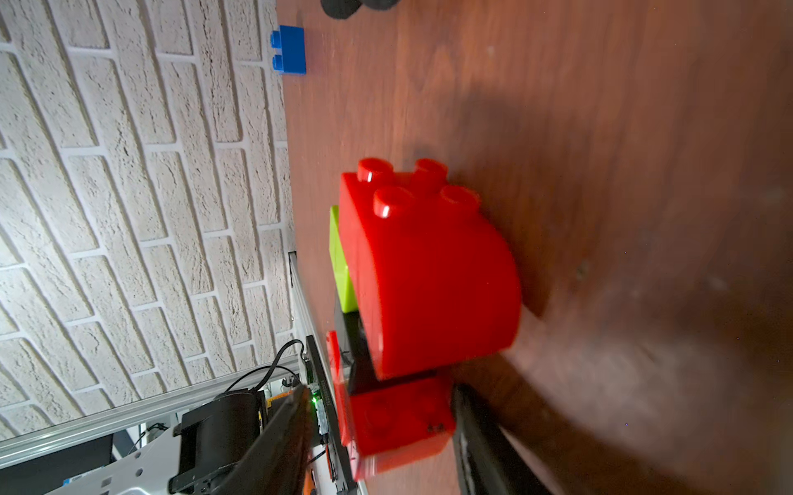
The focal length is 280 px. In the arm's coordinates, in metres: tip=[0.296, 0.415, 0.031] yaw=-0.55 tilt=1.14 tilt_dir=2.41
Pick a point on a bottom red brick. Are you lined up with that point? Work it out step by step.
Bottom red brick: at (394, 420)
Where the gripper would land if lowered straight down: (437, 380)
Gap right in the image: about 0.011 m, ignoring height (the point only appears left of the landing spot because of the viewpoint)
Gap up in the image: about 0.005 m, ignoring height (the point only appears below the landing spot because of the viewpoint)
Image right, in the arm's axes = (cos(yaw), sin(yaw)) = (cos(-0.55), sin(-0.55)) = (0.853, -0.523)
Image up, in the arm's axes = (-sin(yaw), cos(yaw)) = (0.523, 0.853)
Move = gap right * image right + gap up * image up = 0.011 * (0.853, -0.523) + 0.005 * (0.523, 0.853) = (0.012, -0.001) m
Goal = tip + move = (0.296, 0.415) + (0.012, -0.001) = (0.308, 0.414) m
Distance to move = sqrt(0.012^2 + (-0.001)^2) = 0.012 m
Lined up (within 0.02 m)? 0.012 < 0.02, so yes
